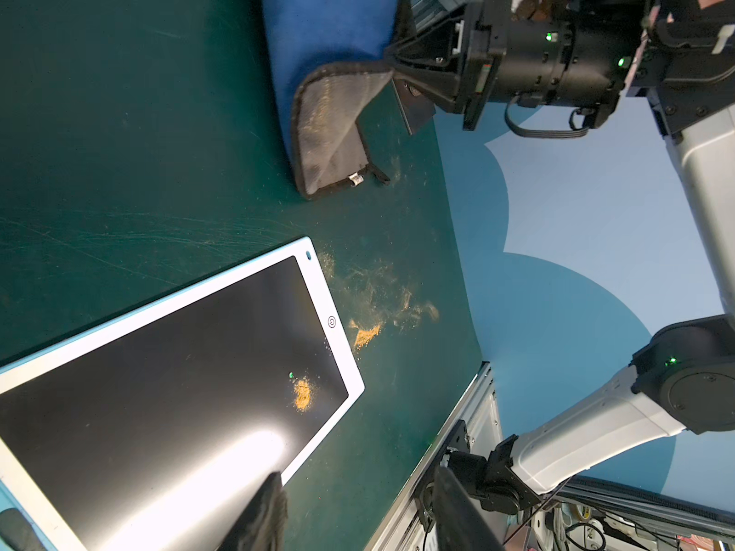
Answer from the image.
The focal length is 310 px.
Q1. Say which is nearer to the lens: the spot at pixel x=364, y=378 or the drawing tablet located at x=163, y=382. Use a full sentence.
A1. Of the spot at pixel x=364, y=378 and the drawing tablet located at x=163, y=382, the one in front from the camera's view is the drawing tablet located at x=163, y=382.

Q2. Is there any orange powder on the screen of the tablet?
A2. Yes, there is a small pile of orange powder on the screen.

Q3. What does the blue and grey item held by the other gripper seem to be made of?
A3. Soft fabric

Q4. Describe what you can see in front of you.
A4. A flat tablet with a dark screen and a white frame lies on a dark green surface, with orange crumbs or powder scattered on and beside it. A black gripper on a robot arm is holding a blue and grey cloth near the tablet. Behind the table is a wall or panel in shades of blue.

